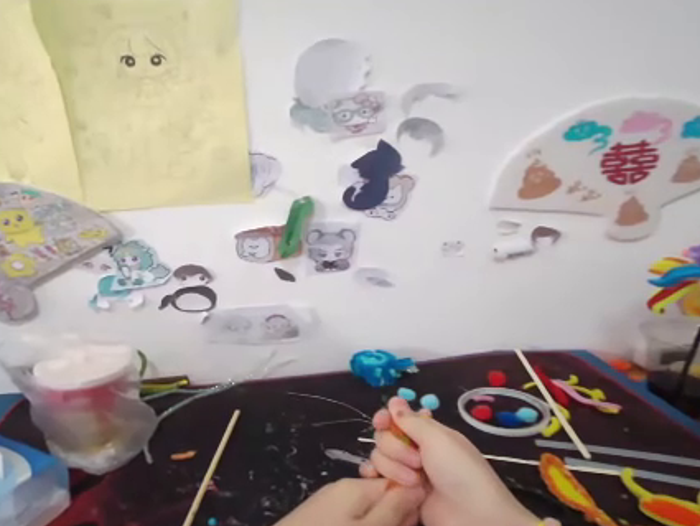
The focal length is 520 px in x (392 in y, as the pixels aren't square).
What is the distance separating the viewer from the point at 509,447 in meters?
0.544

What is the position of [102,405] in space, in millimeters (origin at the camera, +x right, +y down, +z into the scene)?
(-228, 172, 450)

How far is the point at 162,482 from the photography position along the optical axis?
46.6 centimetres

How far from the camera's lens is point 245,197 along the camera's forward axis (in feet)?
1.954

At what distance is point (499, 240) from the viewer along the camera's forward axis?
701mm

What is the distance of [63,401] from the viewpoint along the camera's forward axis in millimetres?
425

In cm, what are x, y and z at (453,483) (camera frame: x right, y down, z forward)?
(5.3, 16.5, 32.3)

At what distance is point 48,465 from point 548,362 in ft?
1.913

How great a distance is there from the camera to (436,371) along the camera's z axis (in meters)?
0.694

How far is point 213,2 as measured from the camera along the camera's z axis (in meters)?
0.510

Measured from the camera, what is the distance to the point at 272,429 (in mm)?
556

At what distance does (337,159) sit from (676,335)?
46.9cm

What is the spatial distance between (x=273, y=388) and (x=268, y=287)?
0.546ft

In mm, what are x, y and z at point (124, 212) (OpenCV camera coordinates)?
(-269, -80, 572)

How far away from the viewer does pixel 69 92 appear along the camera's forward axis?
19.62 inches
